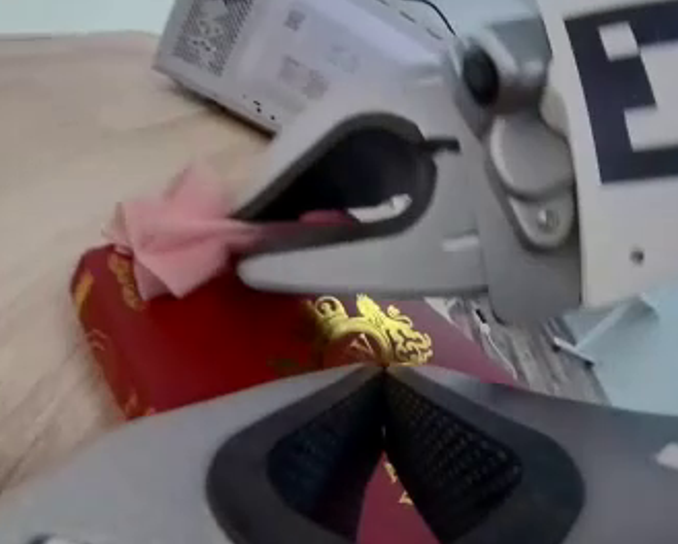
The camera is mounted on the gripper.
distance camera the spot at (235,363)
About 5.1 inches.
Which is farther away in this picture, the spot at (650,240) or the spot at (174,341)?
My answer is the spot at (174,341).
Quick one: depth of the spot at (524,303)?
Roughly 4.1 inches from the viewpoint.
